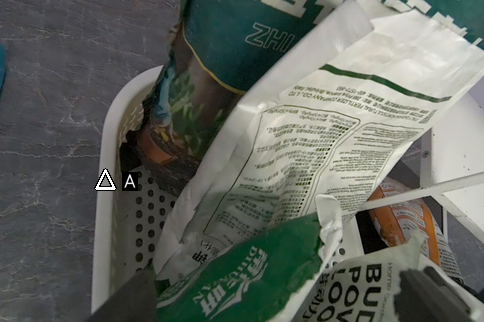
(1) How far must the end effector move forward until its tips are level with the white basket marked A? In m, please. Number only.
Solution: 0.101
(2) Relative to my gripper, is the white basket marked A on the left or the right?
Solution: left
